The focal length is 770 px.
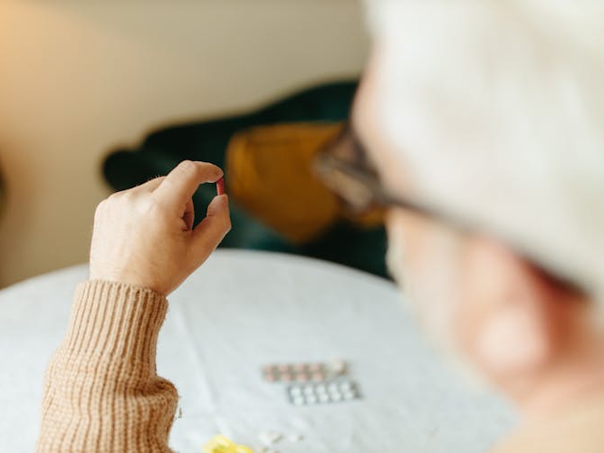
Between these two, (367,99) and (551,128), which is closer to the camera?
(551,128)

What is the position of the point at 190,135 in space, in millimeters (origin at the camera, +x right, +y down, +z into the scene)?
(-357, -291, 2461)

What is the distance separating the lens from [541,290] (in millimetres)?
521

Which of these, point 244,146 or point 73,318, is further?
point 244,146

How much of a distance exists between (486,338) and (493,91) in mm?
171

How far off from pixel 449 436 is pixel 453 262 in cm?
70

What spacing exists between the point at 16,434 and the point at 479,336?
79cm

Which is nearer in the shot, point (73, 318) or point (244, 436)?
point (73, 318)

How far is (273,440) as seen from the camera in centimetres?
113

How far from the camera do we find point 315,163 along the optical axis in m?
0.64

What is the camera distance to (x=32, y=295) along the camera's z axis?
145cm

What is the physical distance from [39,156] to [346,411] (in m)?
1.61

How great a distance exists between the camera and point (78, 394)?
839 millimetres

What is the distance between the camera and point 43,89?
236 centimetres

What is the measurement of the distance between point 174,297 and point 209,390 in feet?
1.05

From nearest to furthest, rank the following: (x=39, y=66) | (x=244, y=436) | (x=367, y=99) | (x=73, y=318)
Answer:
(x=367, y=99)
(x=73, y=318)
(x=244, y=436)
(x=39, y=66)

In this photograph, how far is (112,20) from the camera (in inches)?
94.3

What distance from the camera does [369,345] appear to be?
142 cm

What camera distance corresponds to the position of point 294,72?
278 centimetres

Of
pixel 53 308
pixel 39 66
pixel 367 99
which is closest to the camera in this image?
pixel 367 99

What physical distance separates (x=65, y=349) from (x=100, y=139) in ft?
5.63

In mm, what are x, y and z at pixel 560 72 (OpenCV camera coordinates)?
(167, -99, 498)

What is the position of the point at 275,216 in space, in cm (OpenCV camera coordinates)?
(-8, -3, 245)
